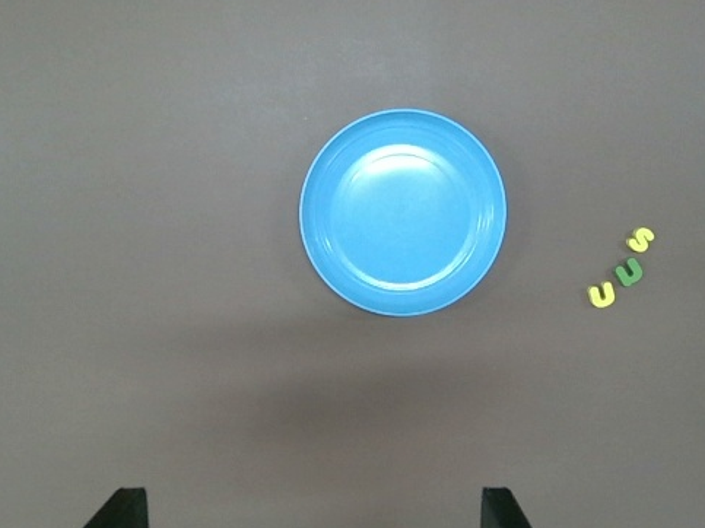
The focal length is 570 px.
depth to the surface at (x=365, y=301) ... 0.559 meters
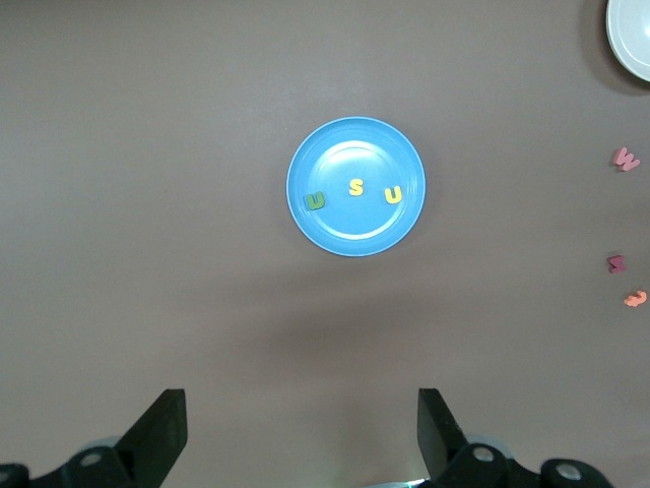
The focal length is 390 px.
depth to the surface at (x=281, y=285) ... 0.610 meters
